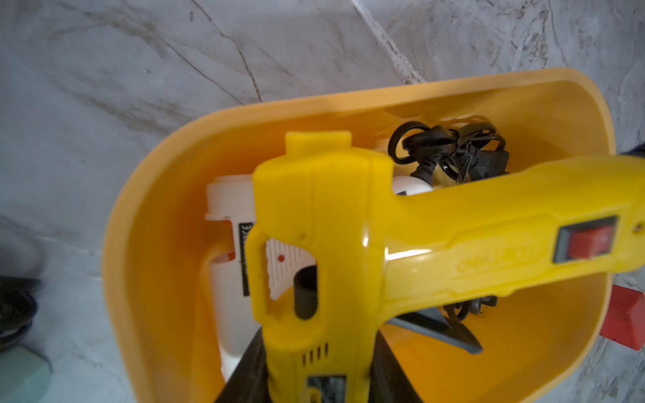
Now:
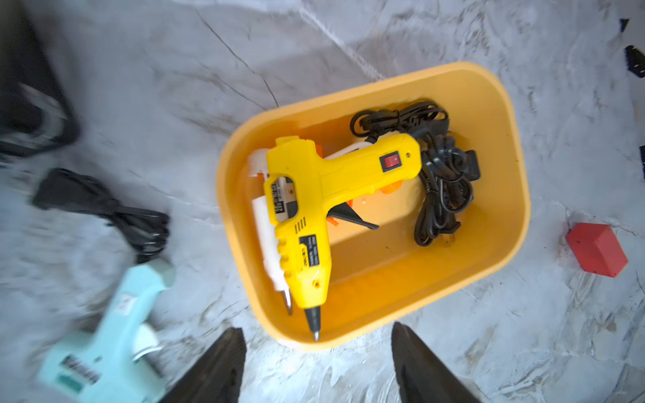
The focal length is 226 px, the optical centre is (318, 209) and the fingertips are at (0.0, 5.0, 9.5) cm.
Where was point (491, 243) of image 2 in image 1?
[546, 337]
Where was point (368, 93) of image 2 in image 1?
[421, 99]
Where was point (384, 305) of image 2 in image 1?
out of view
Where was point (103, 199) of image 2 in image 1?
out of view
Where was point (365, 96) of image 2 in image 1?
[416, 103]
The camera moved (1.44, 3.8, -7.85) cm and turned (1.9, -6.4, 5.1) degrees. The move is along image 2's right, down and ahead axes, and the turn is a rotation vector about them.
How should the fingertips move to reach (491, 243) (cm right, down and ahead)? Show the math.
In image 1: (546, 337)
Lens distortion: small
Corrected for the turn = (546, 337) rotated by (-1.9, 6.4, -5.1) degrees = (623, 340)
Shift in x = 623 − 491 = 132 px
Pixels from centre = 623 − 318 = 305 px
Depth = (focal length × move right − pixels from centre × move ahead) ÷ shift = (226 × 1.44 − 305 × (-7.85)) ÷ 132 = (325.44 − (-2394.25)) ÷ 132 = 2719.69 ÷ 132 = 20.6 cm
Right of the camera ≈ 15.7 cm
Down from the camera ≈ 2.9 cm
From the fingertips = (right, down, depth) − fingertips = (15.7, 2.9, 20.6) − (0.0, 5.0, 9.5) = (15.7, -2.1, 11.1) cm
If I closed now, would that point be between the fingertips? no
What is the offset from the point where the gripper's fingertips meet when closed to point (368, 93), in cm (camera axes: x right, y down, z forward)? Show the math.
In image 1: (421, 99)
Lens distortion: small
Corrected for the turn = (421, 99) rotated by (-1.9, 6.4, -5.1) degrees = (441, 92)
Shift in x = 441 − 368 = 73 px
Pixels from centre = 441 − 318 = 123 px
Depth = (focal length × move right − pixels from centre × move ahead) ÷ shift = (226 × 1.44 − 123 × (-7.85)) ÷ 73 = (325.44 − (-965.55)) ÷ 73 = 1290.99 ÷ 73 = 17.7 cm
Right of the camera ≈ 3.9 cm
Down from the camera ≈ -8.5 cm
From the fingertips = (right, down, depth) − fingertips = (3.9, -8.5, 17.7) − (0.0, 5.0, 9.5) = (3.9, -13.5, 8.2) cm
If I closed now, would that point be between the fingertips? no
